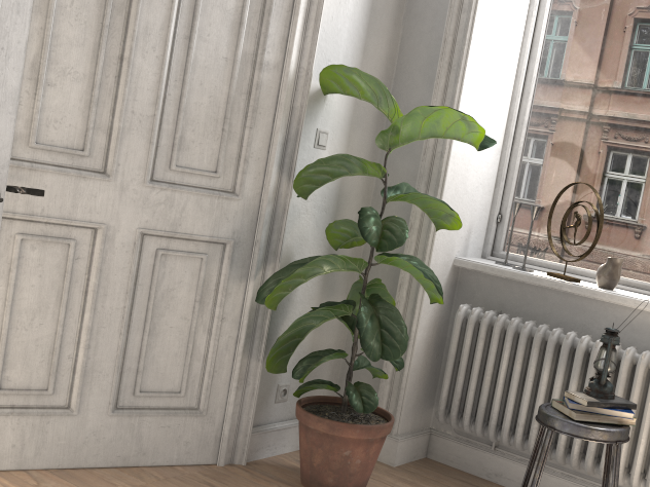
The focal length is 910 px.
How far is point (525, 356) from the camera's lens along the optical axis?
149 inches

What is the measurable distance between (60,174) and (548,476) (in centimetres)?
231

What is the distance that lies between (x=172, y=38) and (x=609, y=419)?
6.76 feet

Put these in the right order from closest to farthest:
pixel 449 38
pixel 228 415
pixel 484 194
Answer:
pixel 228 415
pixel 449 38
pixel 484 194

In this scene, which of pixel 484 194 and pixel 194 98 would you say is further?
pixel 484 194

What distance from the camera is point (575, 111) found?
4.07 metres

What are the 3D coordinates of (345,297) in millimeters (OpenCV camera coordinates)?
(92, 243, 4105)

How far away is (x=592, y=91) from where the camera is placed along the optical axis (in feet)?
13.2

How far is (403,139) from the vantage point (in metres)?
3.48

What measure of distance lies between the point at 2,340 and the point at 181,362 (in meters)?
0.65

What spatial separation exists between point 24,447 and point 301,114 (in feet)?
5.18

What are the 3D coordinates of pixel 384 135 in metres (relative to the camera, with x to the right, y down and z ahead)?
(0.23, -0.41, 3.48)

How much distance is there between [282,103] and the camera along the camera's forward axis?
11.6 ft

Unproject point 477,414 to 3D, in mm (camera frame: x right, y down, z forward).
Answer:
(652, 732, 3850)

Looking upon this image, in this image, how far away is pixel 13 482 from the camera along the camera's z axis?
3.17 meters

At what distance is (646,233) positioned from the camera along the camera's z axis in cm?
385

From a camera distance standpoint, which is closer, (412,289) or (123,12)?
(123,12)

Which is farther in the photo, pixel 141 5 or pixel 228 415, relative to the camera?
pixel 228 415

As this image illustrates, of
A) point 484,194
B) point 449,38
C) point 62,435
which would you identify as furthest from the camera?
point 484,194

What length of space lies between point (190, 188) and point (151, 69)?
45 centimetres

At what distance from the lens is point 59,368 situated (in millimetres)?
3314

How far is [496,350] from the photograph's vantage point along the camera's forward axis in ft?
12.5

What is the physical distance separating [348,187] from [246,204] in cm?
60
